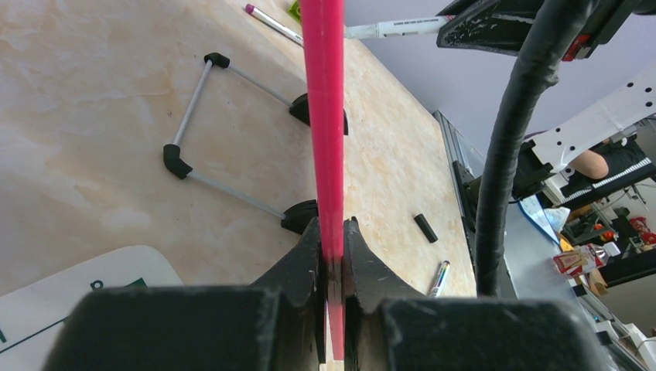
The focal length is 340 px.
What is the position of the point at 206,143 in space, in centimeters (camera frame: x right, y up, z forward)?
(-10.1, 3.3, 26.4)

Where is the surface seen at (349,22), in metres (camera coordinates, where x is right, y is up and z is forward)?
(0.036, 0.371, 0.758)

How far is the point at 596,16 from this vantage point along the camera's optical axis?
8.33 inches

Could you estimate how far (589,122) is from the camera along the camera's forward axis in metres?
0.511

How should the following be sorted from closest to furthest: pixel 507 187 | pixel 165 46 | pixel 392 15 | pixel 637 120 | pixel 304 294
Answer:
pixel 304 294 < pixel 507 187 < pixel 165 46 < pixel 637 120 < pixel 392 15

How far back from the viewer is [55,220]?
6.53 inches

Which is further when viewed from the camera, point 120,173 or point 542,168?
point 542,168

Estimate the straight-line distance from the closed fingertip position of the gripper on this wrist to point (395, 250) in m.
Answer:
0.246

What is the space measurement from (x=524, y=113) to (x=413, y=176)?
45.5cm

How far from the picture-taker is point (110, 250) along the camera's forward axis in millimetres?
176

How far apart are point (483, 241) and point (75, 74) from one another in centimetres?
25.9

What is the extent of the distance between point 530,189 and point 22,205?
2.135 ft

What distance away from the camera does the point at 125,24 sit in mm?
271

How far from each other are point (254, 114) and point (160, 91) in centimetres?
8.9

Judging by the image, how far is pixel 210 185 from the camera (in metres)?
0.245

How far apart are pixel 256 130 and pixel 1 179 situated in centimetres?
18.6

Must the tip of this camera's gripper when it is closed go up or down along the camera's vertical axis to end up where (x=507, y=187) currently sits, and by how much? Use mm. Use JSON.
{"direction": "up", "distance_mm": 19}

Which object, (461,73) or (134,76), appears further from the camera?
(461,73)

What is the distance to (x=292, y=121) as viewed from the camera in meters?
0.369

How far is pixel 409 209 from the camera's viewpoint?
46.2 centimetres

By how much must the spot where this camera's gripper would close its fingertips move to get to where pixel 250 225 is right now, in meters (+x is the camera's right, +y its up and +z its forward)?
(-0.063, -0.011, 0.102)

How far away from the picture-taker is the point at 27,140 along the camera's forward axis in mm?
177

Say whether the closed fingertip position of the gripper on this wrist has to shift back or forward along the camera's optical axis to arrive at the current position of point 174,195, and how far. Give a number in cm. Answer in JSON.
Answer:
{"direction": "forward", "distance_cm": 7.1}

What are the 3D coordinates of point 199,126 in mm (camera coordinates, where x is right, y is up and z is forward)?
(-108, 48, 269)

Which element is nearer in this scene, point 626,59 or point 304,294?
point 304,294

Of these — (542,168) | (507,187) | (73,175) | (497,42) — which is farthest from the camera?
(542,168)

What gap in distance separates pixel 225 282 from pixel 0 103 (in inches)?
6.14
